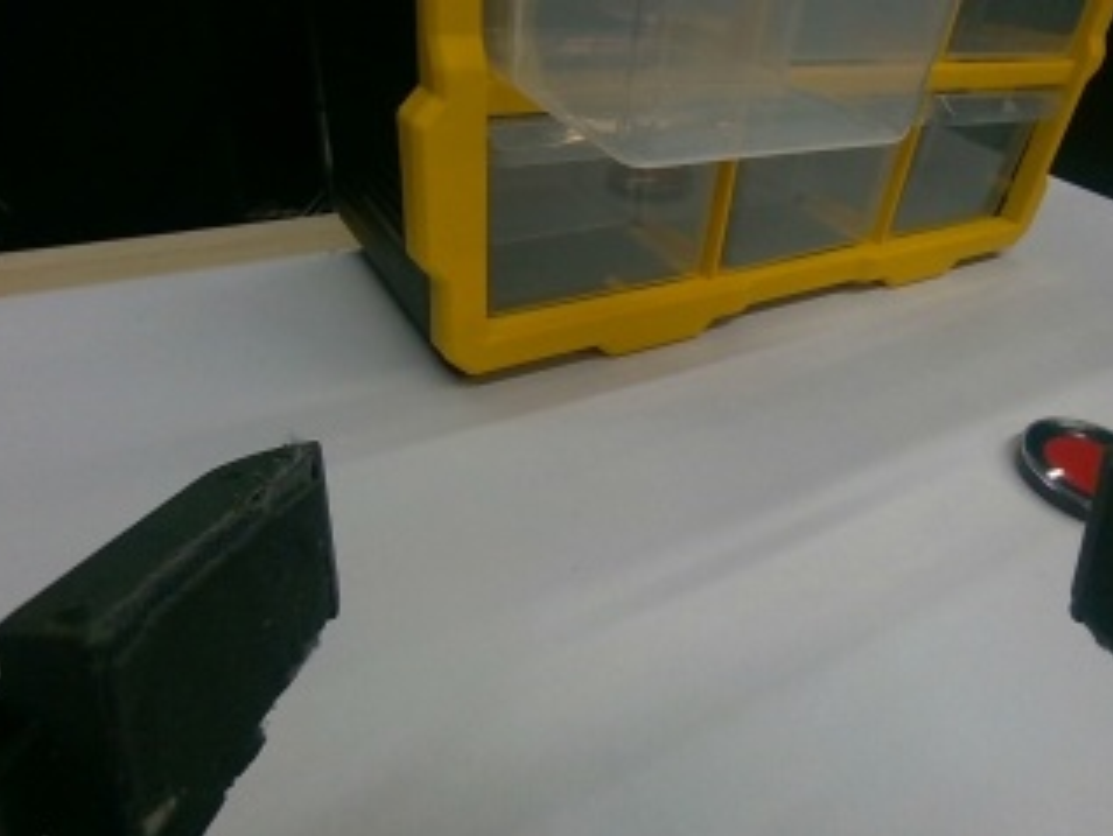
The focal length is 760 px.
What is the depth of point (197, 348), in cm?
32.0
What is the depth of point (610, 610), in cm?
23.8
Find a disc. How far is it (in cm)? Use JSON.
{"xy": [1065, 463], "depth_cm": 30.9}
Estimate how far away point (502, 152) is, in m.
0.261
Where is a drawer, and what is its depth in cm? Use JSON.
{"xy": [719, 82], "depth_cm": 20.7}
